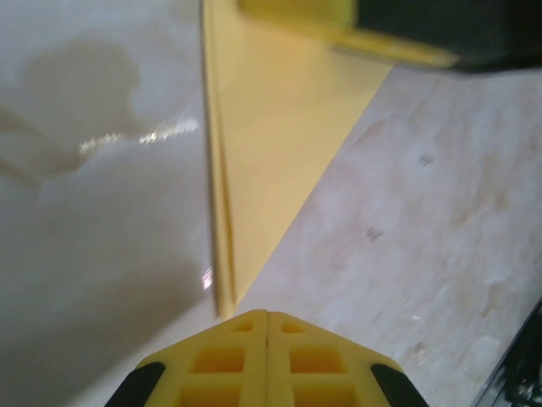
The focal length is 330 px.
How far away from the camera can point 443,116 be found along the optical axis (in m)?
0.181

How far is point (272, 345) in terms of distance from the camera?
71 millimetres

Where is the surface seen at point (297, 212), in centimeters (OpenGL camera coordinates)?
(1.2, -0.2, -12.5)

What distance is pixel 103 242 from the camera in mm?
86

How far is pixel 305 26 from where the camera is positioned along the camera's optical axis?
9.1 centimetres

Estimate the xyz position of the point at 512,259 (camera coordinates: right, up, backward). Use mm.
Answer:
(212, -45, -283)

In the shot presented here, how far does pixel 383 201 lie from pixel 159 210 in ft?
0.348

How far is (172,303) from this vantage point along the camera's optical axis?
10.0 cm

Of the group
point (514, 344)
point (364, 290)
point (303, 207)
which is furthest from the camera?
point (514, 344)

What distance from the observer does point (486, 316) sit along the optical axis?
263mm

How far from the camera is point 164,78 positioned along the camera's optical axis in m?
0.090

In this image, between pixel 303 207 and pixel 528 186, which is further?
pixel 528 186

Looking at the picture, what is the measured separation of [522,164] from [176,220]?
0.291m

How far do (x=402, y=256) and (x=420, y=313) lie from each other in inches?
1.83

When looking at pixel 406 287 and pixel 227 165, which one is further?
pixel 406 287

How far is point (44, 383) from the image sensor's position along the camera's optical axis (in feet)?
0.269

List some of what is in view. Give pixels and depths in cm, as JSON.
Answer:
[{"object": "yellow paper", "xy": [279, 127], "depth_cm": 11.5}, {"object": "marbled tabletop", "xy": [440, 212], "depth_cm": 19.3}]
